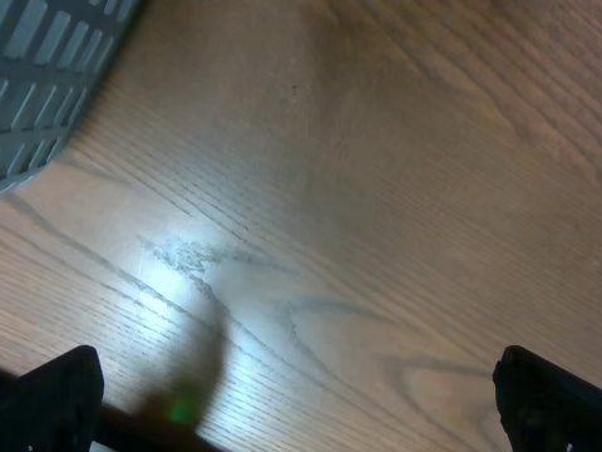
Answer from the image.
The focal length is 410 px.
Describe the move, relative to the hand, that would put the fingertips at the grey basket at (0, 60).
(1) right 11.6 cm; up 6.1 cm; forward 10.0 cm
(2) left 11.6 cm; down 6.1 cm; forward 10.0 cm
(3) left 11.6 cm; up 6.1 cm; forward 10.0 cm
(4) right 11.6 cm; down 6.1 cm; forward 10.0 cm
3
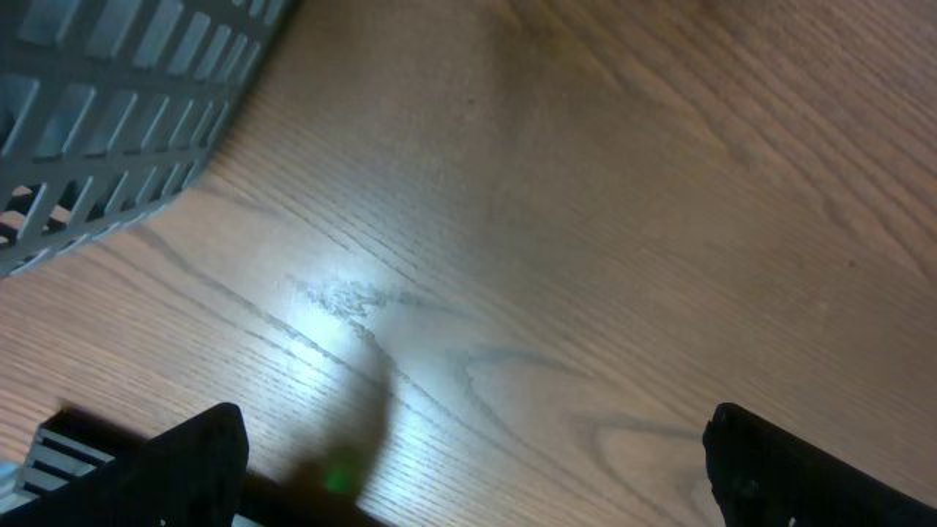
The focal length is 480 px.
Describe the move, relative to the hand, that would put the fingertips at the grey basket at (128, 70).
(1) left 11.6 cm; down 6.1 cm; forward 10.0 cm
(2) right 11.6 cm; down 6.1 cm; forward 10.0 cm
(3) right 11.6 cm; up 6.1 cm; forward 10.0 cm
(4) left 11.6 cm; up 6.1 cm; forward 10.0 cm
4
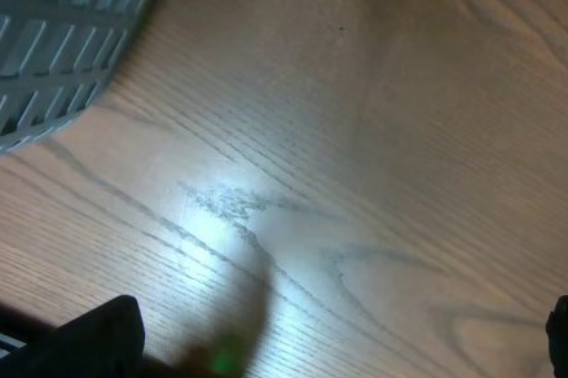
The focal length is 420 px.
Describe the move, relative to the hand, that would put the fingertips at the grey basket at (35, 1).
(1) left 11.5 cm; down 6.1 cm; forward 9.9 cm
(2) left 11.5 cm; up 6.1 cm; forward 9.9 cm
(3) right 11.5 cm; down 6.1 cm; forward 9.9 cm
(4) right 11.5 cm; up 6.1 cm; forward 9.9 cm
2
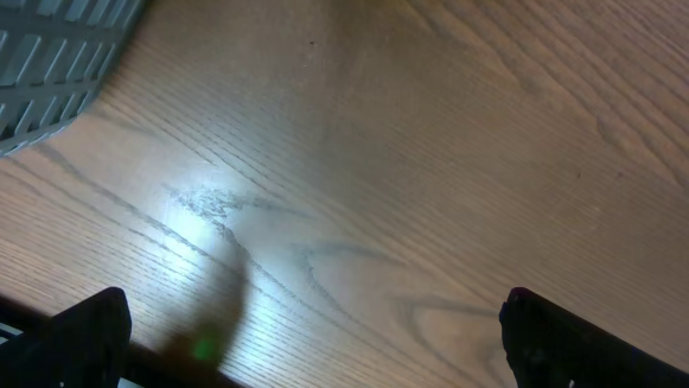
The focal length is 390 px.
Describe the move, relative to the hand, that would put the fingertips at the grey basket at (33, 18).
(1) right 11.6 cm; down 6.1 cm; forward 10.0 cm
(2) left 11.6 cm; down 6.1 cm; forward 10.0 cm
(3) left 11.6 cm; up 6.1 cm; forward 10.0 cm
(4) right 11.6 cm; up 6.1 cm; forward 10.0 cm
3
